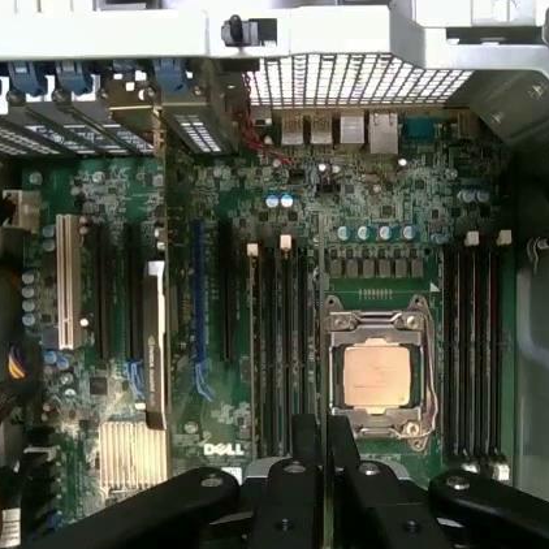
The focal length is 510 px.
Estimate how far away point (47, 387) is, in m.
0.337
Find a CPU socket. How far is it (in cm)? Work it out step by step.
Pixel: (381, 351)
Edge pixels: (379, 311), (384, 437)
Span in pixels = √((384 − 379)² + (437 − 311)²) = 126 px
Real span ≈ 8.2 cm
Depth = focal length × real span / span in pixels = 510 × 8.2 / 126 = 33.2 cm
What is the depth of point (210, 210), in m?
0.334
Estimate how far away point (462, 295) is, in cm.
33.0
